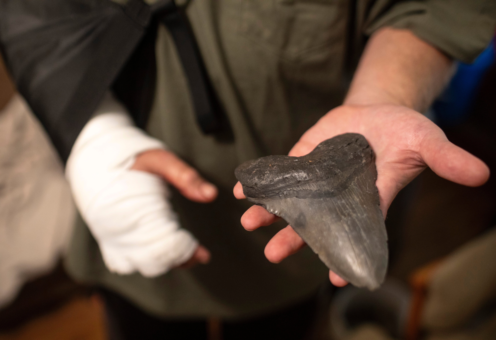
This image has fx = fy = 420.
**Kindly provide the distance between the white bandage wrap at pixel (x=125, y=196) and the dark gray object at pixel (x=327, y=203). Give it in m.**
Somewhere around 0.172 m.

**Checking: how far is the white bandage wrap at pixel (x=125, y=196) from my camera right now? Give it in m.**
Looks like 0.365 m.

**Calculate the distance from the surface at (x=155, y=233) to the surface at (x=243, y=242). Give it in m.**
Just about 0.129 m.

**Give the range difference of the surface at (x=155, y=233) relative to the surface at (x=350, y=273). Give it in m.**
My estimate is 0.074 m.

